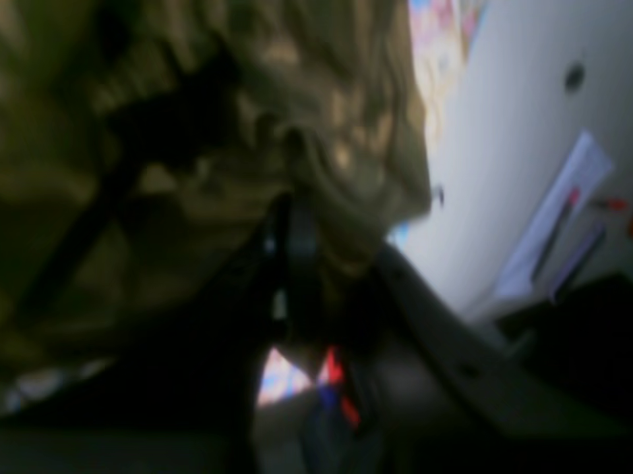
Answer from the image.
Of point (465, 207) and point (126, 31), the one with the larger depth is point (465, 207).
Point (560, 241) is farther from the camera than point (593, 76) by 12.7cm.
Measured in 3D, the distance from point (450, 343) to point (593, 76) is 42.7cm.
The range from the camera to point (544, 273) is 50.3cm.
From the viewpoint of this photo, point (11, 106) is 11.2cm away.
